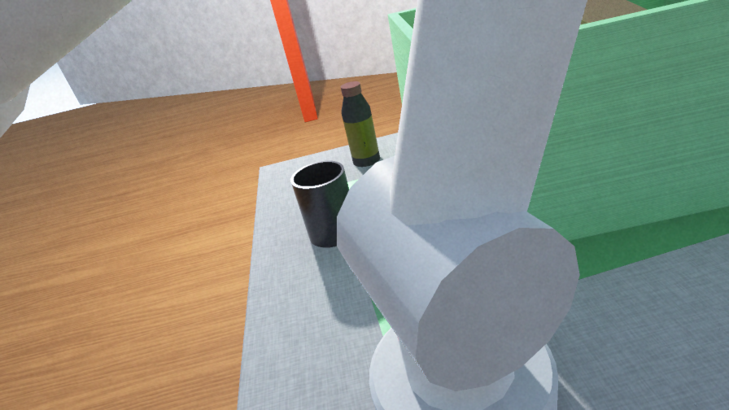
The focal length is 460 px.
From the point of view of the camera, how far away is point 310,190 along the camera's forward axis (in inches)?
20.60

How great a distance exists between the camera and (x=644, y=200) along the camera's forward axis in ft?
1.55

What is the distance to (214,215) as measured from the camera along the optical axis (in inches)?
85.64

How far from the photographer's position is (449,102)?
219mm

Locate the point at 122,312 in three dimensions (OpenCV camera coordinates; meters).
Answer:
(-0.892, 0.397, 1.684)

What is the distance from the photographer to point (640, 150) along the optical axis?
44.1 centimetres

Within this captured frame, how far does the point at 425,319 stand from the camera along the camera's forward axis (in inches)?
8.80

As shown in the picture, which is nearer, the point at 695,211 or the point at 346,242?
the point at 346,242

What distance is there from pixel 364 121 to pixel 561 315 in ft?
1.57

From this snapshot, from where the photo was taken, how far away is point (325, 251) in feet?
1.84

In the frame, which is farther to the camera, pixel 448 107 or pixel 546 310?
pixel 546 310

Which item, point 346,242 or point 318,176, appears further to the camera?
point 318,176

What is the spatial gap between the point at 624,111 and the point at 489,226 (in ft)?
0.91

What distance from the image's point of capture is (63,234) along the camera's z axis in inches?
91.20

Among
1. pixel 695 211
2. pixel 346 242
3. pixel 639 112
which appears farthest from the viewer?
pixel 695 211

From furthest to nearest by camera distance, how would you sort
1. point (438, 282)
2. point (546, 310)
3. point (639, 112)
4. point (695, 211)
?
point (695, 211), point (639, 112), point (546, 310), point (438, 282)

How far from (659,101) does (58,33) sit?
1.511 feet

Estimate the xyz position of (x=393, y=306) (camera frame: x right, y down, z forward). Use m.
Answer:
(0.016, 0.055, 0.249)

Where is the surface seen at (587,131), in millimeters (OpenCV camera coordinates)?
(207, -68, 425)

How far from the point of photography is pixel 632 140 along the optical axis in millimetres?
434

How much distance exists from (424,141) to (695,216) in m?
0.41

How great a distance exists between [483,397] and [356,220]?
147mm

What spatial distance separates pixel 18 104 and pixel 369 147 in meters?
0.48
